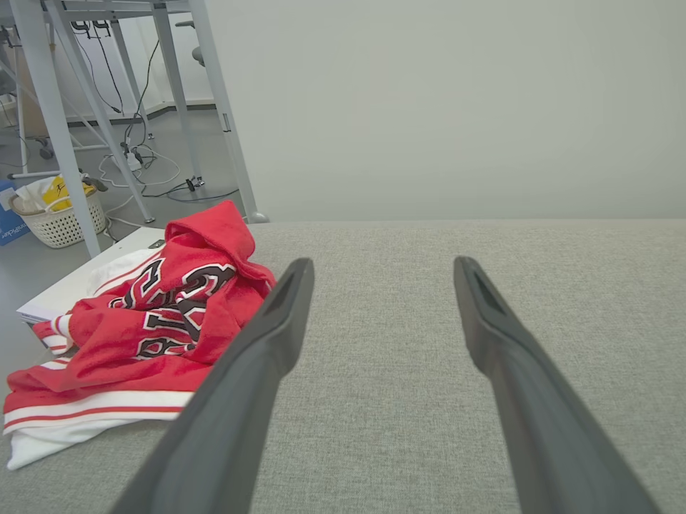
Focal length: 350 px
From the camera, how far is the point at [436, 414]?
~23.2 centimetres

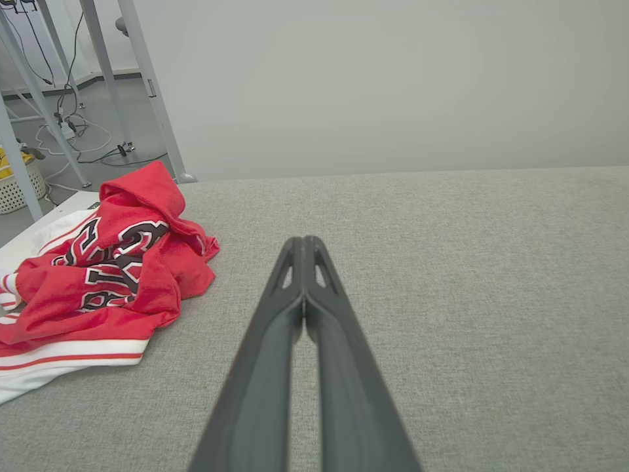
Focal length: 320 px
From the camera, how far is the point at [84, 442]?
~19.9 centimetres

